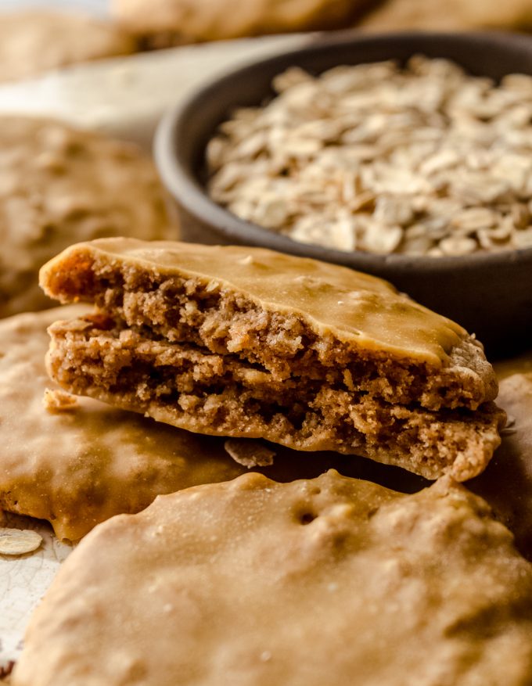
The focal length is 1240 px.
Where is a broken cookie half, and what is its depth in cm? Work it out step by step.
Pixel: (272, 351)
Edges: (44, 289), (501, 411)
Span in the image = √((501 − 44)² + (411 − 289)²) = 473 px
True span ≈ 7.3 cm
Distance from the camera = focal length × true span ÷ span in the image = 1240 × 7.3 ÷ 473 = 19.1 cm
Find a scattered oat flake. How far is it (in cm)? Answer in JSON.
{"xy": [249, 452], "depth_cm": 19.5}
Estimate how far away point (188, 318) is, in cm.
19.3
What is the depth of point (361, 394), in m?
0.190
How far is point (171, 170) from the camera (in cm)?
24.0
